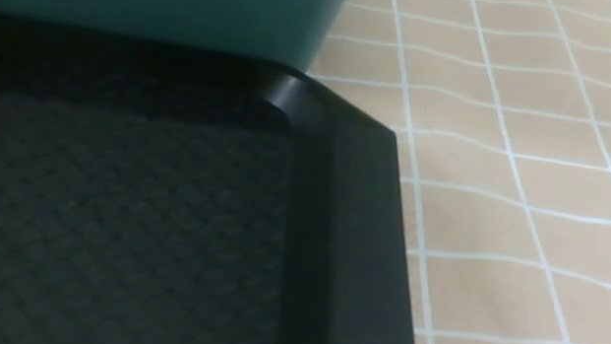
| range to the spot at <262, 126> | 41 cm. |
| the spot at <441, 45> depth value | 50 cm. |
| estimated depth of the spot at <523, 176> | 41 cm. |
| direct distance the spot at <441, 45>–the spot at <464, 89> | 4 cm. |
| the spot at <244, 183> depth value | 37 cm. |
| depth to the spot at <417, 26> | 52 cm. |
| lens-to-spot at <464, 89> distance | 47 cm. |
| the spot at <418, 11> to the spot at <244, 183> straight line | 21 cm. |
